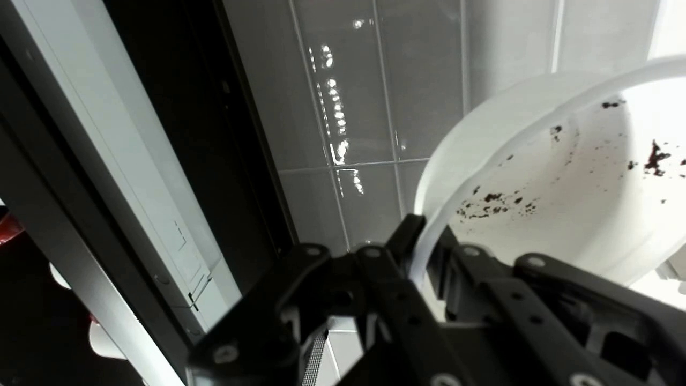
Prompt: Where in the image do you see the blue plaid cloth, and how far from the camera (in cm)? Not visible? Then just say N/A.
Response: N/A

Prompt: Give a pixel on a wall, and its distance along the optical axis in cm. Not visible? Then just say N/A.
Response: (x=429, y=96), 52.6 cm

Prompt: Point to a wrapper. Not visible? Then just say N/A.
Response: N/A

